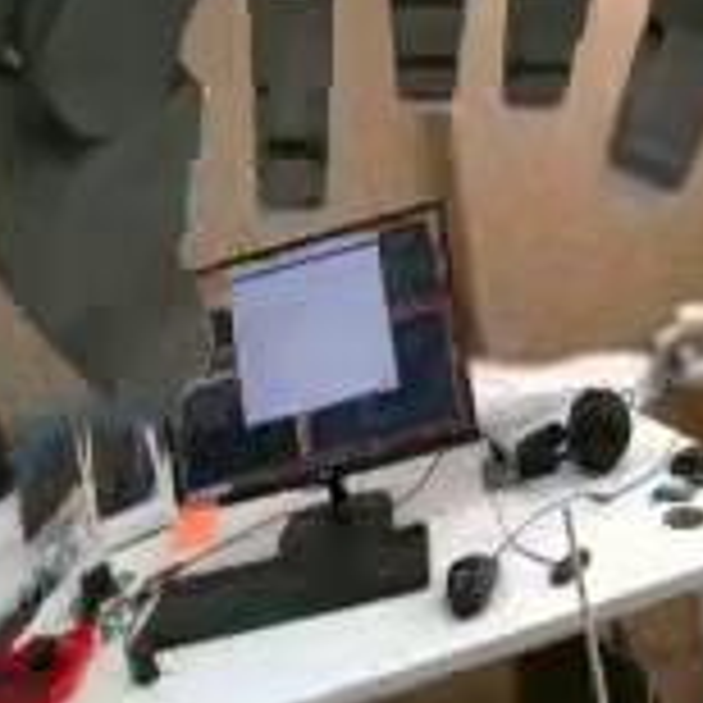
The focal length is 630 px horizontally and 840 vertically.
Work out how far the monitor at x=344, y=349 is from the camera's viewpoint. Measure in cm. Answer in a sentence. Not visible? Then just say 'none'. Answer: The depth is 109.0 cm.
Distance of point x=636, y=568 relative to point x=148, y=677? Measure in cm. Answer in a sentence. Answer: It comes to 64.2 cm.
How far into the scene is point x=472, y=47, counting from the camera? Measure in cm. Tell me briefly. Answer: 248.1 cm from the camera.
